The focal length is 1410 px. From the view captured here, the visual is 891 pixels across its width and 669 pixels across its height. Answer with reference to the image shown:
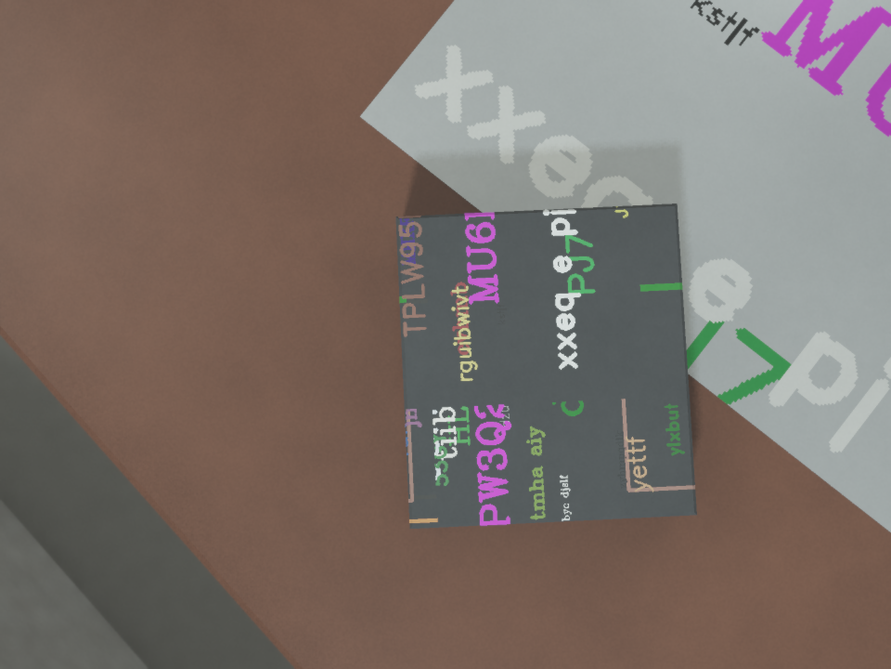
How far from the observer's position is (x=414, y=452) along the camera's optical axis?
36.1cm

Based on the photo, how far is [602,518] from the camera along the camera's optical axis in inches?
14.16

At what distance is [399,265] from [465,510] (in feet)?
0.214

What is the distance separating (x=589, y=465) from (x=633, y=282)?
49 millimetres

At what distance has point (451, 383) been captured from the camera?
362mm

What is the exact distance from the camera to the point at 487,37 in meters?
0.401

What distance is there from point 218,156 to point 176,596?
963 mm

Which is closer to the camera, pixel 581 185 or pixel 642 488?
pixel 642 488

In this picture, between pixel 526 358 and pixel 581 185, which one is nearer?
pixel 526 358

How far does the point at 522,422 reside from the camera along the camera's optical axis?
1.186 feet

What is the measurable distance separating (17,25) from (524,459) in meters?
0.190

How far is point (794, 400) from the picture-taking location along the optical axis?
0.392 m

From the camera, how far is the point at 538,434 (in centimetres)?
36.1

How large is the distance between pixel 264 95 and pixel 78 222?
0.063 meters

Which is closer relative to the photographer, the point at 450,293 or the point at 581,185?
the point at 450,293

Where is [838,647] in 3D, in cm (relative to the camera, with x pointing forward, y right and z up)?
(38.6, 10.7, -8.5)

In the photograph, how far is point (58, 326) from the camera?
1.293 feet

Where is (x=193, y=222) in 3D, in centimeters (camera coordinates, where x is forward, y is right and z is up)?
(39.7, -7.1, 3.1)

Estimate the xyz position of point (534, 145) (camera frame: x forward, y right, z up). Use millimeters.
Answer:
(398, 25, 53)

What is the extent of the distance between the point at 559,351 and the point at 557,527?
55 millimetres

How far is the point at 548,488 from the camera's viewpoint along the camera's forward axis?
360 mm
